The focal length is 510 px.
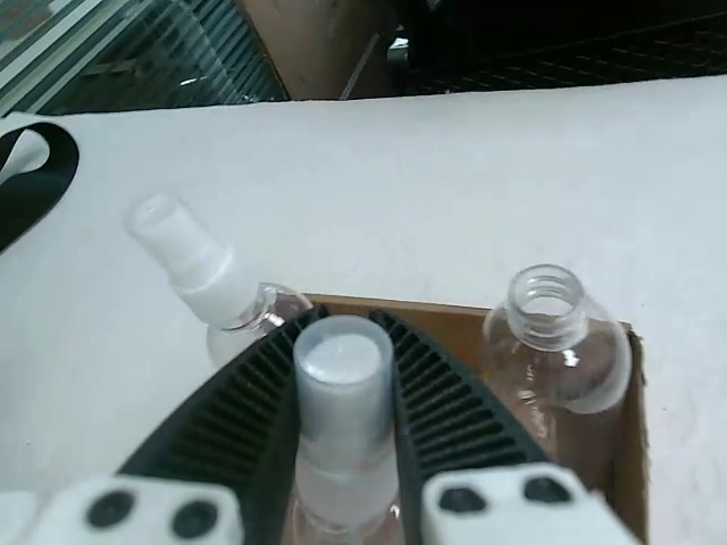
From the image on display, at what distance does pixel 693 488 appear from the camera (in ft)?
0.650

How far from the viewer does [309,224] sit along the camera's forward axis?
0.360 meters

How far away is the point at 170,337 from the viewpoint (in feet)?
1.040

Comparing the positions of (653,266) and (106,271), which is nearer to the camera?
(653,266)

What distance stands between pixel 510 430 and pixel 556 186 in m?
0.259

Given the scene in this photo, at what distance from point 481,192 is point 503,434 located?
10.28 inches

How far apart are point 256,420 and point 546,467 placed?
0.052 metres

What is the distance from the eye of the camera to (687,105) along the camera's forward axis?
0.336 meters

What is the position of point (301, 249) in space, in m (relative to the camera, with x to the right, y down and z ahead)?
(-0.047, -0.016, 0.344)

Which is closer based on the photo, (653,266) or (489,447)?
(489,447)

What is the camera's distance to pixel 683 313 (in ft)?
0.807

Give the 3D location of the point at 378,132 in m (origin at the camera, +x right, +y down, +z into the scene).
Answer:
(0.005, -0.113, 0.411)

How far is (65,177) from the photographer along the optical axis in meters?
0.483

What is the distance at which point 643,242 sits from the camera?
0.914 ft

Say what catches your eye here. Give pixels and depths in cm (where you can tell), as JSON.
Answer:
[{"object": "open-necked bottle", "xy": [552, 342]}, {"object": "topped bottle", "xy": [209, 282], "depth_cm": 15.3}]

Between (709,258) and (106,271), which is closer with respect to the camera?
(709,258)

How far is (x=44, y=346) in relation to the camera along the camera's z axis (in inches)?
13.47

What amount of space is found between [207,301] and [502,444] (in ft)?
0.327
